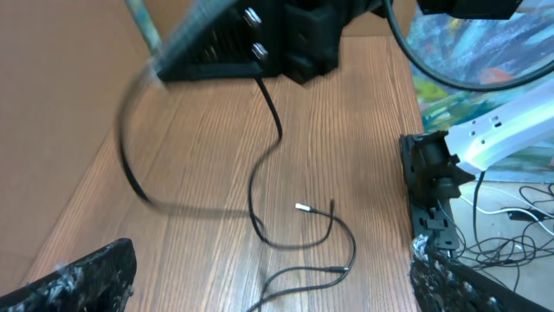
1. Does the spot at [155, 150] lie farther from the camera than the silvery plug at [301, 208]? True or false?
True.
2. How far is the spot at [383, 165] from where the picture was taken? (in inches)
The depth is 23.7 in.
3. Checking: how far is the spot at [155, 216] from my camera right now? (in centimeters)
Somewhere near 60.0 cm.
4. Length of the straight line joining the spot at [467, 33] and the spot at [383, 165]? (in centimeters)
It's about 57.9 cm.
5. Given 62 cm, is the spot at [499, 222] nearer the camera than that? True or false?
False.
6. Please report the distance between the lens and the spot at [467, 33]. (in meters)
Estimated at 0.845 m.
